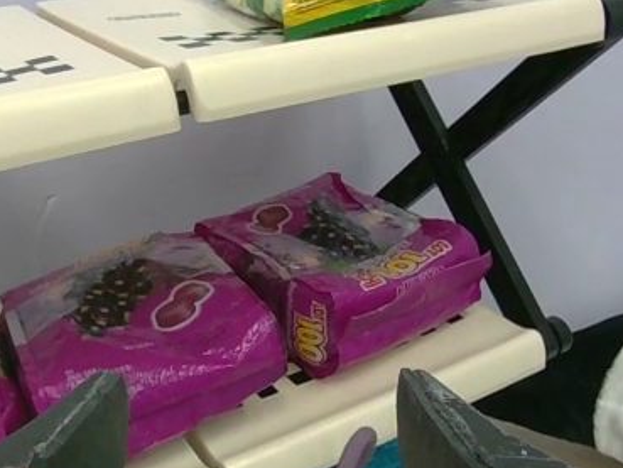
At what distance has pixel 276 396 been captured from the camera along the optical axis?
41.9cm

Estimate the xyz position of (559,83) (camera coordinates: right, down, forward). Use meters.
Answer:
(0.140, -0.085, 0.434)

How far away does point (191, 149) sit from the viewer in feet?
2.06

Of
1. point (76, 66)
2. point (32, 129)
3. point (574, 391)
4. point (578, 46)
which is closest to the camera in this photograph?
point (32, 129)

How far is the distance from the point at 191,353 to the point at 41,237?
12.19 inches

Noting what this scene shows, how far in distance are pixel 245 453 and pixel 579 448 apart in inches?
14.32

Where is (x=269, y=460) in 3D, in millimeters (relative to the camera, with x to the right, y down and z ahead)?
(-23, 118, 372)

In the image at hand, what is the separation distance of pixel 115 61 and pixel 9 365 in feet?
0.59

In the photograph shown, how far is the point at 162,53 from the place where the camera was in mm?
312

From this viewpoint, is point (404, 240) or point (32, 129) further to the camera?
point (404, 240)

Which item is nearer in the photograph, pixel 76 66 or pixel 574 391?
pixel 76 66

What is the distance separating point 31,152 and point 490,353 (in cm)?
31.0

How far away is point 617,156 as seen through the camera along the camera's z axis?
0.73m

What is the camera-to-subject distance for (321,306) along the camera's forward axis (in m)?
0.41

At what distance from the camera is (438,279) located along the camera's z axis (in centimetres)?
44.7

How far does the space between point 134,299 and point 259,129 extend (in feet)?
0.92

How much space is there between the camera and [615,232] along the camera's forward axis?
762mm

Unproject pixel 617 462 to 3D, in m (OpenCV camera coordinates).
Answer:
(0.246, 0.185, 0.590)

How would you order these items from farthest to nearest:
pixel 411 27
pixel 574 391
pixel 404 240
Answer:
pixel 574 391 > pixel 404 240 > pixel 411 27

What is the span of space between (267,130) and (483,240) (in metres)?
0.23

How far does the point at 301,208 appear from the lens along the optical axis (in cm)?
50.0

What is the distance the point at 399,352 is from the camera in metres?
0.45

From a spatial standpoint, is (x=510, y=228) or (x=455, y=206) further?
(x=510, y=228)
